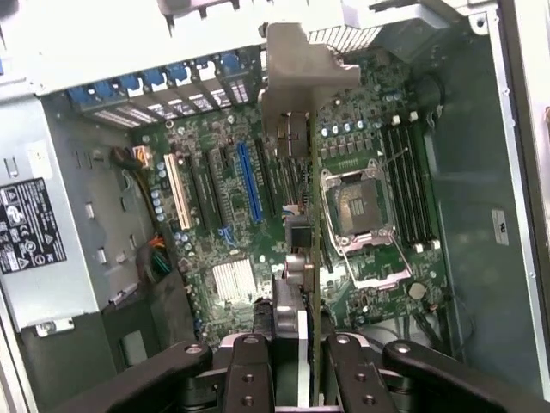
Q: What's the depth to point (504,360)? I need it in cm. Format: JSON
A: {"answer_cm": 31.2}
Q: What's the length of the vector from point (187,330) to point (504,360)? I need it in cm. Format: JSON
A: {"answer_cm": 31.2}
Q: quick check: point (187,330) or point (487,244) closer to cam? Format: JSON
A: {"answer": "point (487,244)"}
